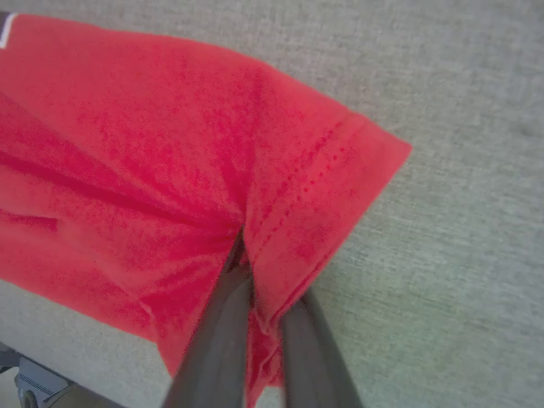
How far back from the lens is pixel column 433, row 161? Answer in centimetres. Approx. 8.7 centimetres.
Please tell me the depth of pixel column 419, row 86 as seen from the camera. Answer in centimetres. Approx. 8.3 centimetres.
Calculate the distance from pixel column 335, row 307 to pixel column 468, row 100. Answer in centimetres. Approx. 7.9 centimetres.
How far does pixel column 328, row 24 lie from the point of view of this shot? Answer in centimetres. Approx. 8.4 centimetres.
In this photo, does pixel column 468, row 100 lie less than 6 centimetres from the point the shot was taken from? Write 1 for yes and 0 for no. 0
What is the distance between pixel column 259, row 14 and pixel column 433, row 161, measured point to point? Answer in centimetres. Approx. 7.1 centimetres.
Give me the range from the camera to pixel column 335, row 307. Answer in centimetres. Approx. 10.5 centimetres.
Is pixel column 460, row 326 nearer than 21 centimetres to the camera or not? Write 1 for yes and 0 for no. 1
